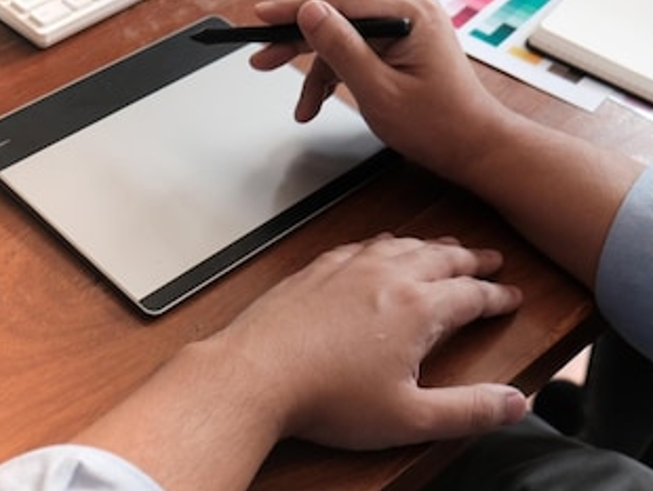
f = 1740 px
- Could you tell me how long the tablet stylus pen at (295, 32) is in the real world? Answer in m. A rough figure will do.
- 0.13 meters
